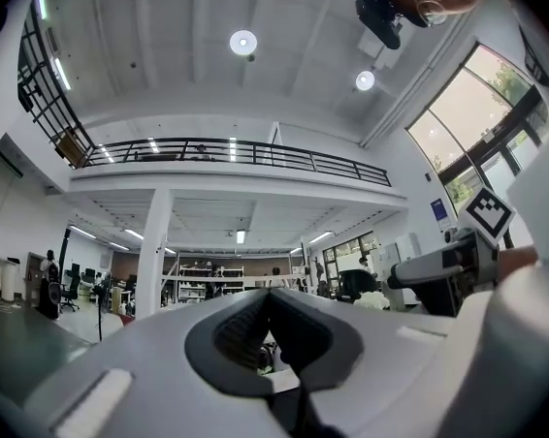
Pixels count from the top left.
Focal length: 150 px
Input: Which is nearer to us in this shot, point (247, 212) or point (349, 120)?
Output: point (247, 212)
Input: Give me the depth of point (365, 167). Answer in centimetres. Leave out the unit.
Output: 384
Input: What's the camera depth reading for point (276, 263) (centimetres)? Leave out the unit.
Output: 759
